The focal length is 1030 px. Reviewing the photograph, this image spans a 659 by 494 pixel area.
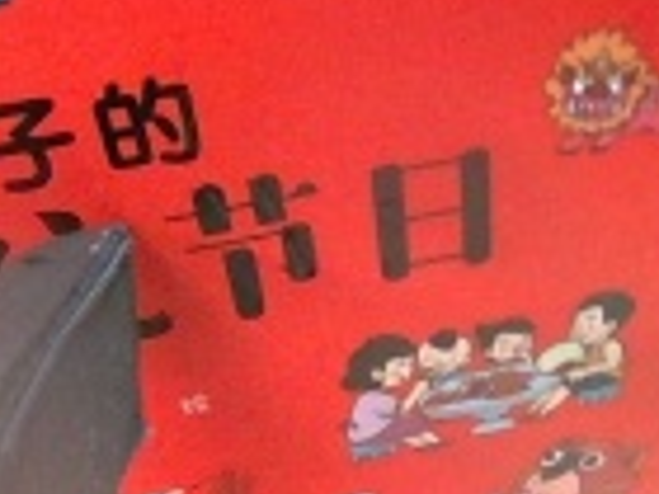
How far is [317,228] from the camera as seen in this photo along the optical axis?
0.121m

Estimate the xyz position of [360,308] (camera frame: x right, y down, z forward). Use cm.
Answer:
(0.4, 0.8, 13.0)

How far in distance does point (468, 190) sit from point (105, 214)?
0.138 feet

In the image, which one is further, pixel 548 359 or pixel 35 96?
pixel 548 359

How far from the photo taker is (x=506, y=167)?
12.0 centimetres

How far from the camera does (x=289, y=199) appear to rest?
119 mm

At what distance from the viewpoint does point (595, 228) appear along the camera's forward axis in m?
0.127

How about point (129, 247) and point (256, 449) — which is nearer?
point (129, 247)

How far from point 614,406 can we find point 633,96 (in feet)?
0.168

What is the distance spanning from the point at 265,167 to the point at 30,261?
0.034 meters

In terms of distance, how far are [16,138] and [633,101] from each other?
6.9 centimetres

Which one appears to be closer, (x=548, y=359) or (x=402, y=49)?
(x=402, y=49)

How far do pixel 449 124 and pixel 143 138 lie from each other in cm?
3.4

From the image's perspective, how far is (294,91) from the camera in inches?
4.34

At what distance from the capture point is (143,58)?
0.106 meters

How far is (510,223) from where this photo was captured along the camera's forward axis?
125mm

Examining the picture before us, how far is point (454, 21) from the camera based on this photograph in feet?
0.354

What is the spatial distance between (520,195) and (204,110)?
3.9 cm

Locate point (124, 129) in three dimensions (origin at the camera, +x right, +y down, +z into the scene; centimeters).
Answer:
(-2.2, -1.3, 11.0)

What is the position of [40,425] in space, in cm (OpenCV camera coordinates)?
(-1.9, 1.2, 7.0)

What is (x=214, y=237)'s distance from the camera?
0.394 feet
